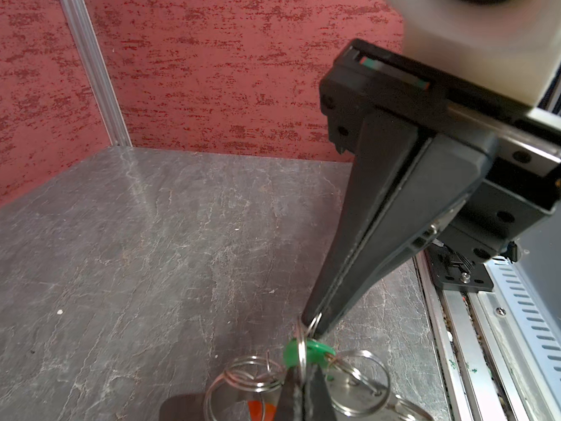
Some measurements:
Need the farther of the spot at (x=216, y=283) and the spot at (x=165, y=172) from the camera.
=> spot at (x=165, y=172)
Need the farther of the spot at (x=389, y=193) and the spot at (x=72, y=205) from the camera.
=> spot at (x=72, y=205)
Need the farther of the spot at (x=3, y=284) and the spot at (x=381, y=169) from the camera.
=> spot at (x=3, y=284)
